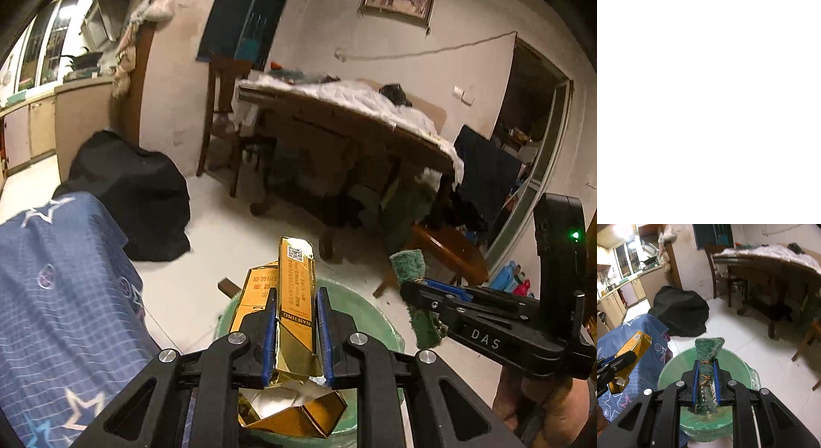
Say the depth of the white floor near 766,355. Reply in plain English.
Depth: 786 mm.
Does the camera see the green plastic-lined bin near 671,375 at a greater distance than point 735,341?
no
Point 619,366 vs point 765,265, which is nearer the lens? Reply in plain English.
Should be point 619,366.
Let me check the distance from the green plastic-lined bin near 671,375 to the white floor near 766,355. Reply in plain English.
Best guess: 778 mm.
How far are point 735,341 and point 677,300 from each other? Reply in plain English.
Roughly 780 mm.
How much distance separates the camera from point 677,300? Reply in plain English.
Its depth is about 1137 mm.
distance from camera to point 797,325? Reply in plain English.
975 mm.
Quick one: depth of point 690,307? Reply in plain English.
Depth: 1205 mm.
